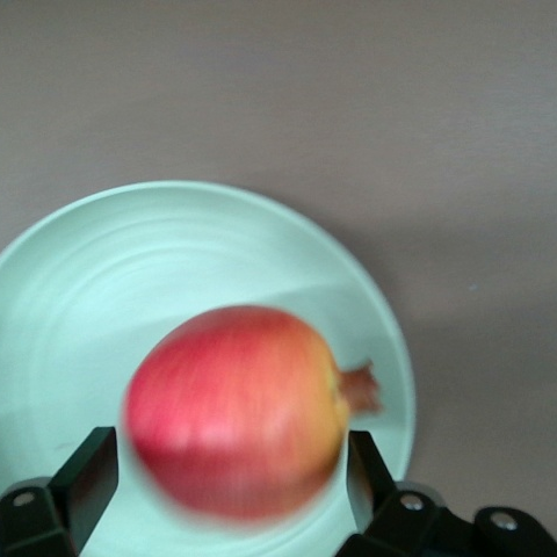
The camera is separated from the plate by 23 cm.
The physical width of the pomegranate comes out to 7 cm.
